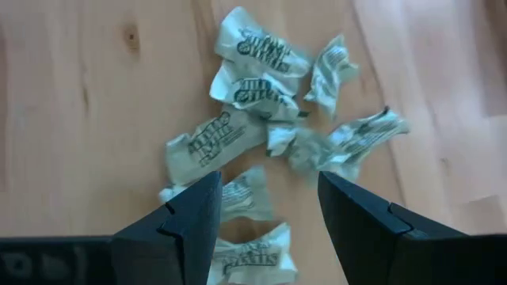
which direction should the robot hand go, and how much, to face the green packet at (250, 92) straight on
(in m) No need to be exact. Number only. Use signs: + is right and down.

-0.01, -0.03

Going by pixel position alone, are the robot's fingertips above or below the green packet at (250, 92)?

below

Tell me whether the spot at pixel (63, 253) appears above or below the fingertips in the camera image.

below

